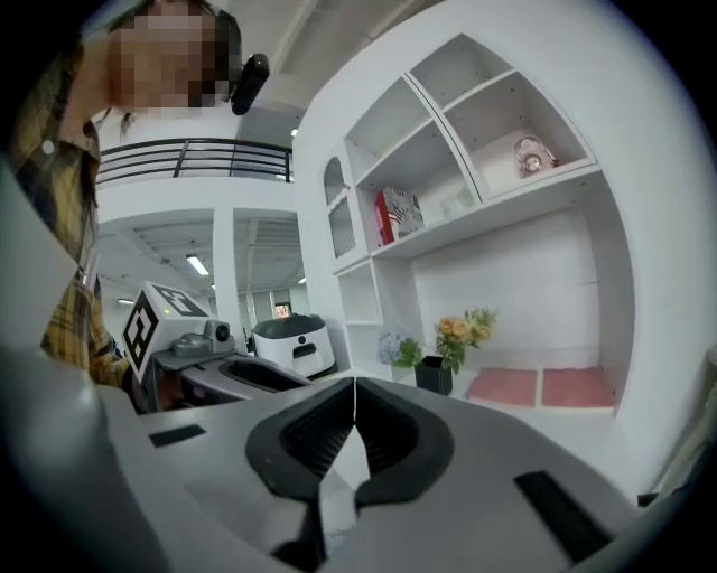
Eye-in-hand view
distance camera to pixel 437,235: 49.0 cm.
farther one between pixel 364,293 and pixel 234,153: Pixel 234,153.
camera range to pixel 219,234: 139.1 cm.
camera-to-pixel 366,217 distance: 65.6 cm.
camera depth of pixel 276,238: 275.9 cm.
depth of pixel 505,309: 46.8 cm.
